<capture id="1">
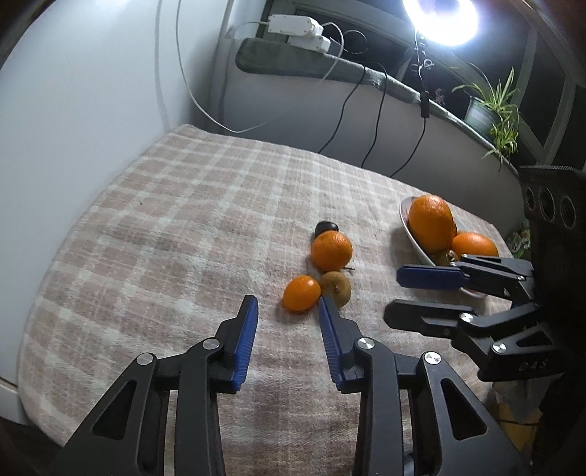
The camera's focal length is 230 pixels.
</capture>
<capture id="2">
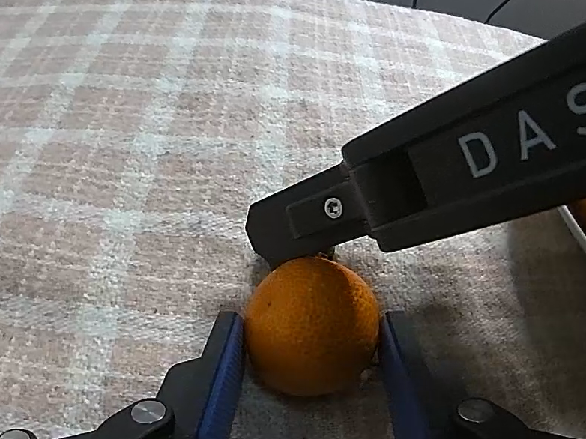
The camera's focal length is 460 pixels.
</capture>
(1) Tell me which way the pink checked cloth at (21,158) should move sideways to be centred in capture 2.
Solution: right
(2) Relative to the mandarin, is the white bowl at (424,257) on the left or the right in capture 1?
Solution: right
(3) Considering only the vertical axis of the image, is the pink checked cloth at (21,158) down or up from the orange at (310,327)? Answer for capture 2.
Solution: up
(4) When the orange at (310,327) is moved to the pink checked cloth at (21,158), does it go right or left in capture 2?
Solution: left
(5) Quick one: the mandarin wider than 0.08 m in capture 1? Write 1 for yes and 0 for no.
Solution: 0
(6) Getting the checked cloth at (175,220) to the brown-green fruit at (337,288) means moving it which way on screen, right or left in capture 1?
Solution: right
